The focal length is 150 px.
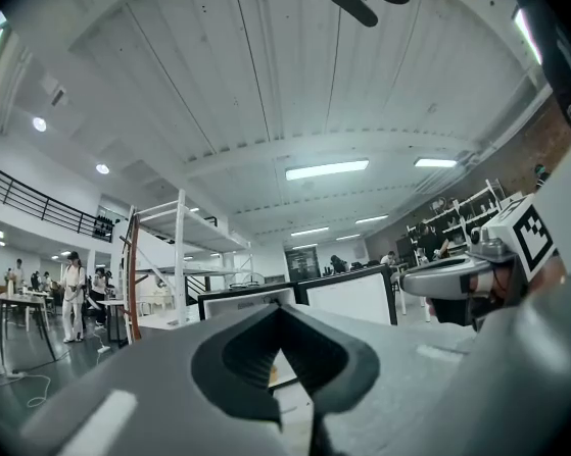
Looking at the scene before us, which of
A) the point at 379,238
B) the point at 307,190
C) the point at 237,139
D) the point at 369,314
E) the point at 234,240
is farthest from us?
the point at 379,238

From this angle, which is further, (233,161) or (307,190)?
(307,190)

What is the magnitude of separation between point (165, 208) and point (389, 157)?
10.948 feet

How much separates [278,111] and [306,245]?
4.009m

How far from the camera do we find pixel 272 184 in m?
2.756

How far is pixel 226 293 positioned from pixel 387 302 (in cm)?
67.6

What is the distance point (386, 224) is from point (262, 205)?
4172 mm

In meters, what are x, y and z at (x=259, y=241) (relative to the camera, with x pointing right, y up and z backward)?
(-0.847, -0.445, -5.054)

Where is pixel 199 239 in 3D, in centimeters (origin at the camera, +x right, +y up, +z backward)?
(-107.9, -14.3, -177.3)

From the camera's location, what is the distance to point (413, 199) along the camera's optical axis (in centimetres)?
402.5

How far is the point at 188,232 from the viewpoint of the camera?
1482 mm

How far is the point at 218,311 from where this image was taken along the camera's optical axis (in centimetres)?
67.5

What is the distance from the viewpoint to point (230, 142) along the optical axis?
1.704 m

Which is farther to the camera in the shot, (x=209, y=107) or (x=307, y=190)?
(x=307, y=190)

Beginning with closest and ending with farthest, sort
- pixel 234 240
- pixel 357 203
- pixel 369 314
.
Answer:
pixel 369 314, pixel 234 240, pixel 357 203

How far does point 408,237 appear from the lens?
4121mm

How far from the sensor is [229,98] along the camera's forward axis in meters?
1.163

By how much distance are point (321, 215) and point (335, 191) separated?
1.356 meters

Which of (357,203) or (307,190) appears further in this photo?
(357,203)

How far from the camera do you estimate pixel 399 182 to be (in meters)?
3.275

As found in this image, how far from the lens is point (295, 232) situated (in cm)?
485.3

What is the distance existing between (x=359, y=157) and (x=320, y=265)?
3.333 m

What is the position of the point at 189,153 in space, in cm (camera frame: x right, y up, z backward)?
(-125.2, 99.0, -169.4)
